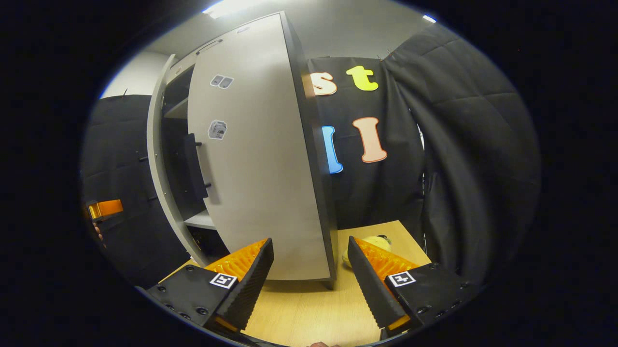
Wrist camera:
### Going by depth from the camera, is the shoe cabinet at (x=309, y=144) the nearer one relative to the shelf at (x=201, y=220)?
Yes.

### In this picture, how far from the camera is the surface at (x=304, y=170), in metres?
0.263 metres.

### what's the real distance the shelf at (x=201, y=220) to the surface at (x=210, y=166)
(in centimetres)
30.6 centimetres.

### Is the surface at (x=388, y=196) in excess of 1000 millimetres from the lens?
No.

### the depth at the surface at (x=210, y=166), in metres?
0.259 metres.

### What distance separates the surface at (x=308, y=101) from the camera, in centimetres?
26.1 centimetres.

